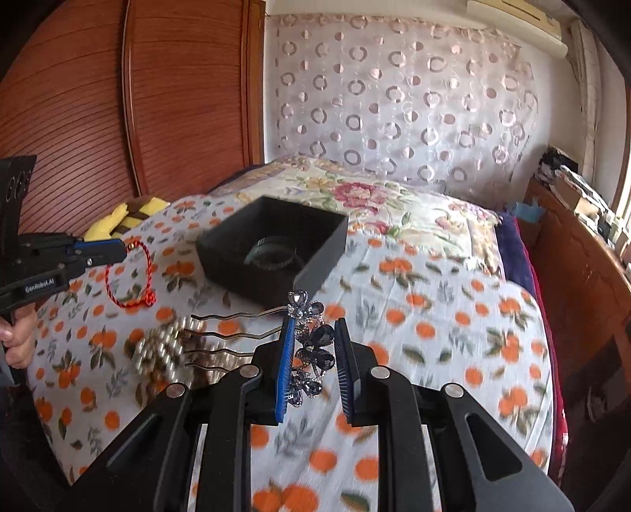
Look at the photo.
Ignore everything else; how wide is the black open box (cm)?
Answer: About 15 centimetres
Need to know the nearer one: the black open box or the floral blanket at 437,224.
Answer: The black open box
